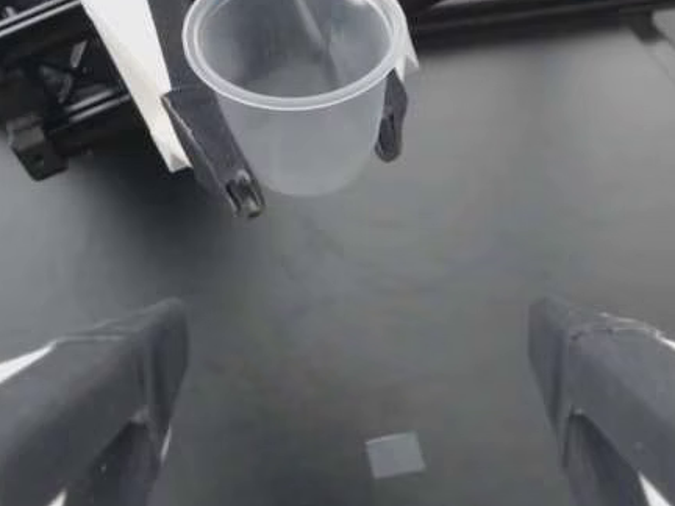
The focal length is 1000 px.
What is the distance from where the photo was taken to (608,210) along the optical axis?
0.457m

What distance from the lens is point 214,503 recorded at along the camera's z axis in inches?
13.83

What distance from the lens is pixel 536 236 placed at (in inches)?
17.63

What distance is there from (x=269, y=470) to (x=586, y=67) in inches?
12.52

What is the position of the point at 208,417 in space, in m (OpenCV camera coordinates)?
(-0.049, 0.063, 0.384)

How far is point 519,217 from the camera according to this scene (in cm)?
46.0

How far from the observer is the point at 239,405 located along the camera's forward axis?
387mm

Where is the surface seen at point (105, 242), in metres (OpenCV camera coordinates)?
(-0.110, -0.005, 0.480)

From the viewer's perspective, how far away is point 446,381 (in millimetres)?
385

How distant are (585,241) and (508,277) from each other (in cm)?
4.2

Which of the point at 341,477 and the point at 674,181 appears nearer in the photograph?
the point at 341,477

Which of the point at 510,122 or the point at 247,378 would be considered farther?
the point at 510,122

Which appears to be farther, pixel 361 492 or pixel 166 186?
pixel 166 186

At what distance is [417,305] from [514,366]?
2.13 inches

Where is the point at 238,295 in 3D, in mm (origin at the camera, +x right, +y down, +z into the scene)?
(-43, 19, 439)

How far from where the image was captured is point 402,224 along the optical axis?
46.7cm

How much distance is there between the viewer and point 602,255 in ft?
1.420

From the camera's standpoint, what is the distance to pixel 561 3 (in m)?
0.588

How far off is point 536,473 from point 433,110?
0.252 m

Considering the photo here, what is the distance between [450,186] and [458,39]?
0.148 m

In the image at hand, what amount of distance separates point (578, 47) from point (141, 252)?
28.2 cm
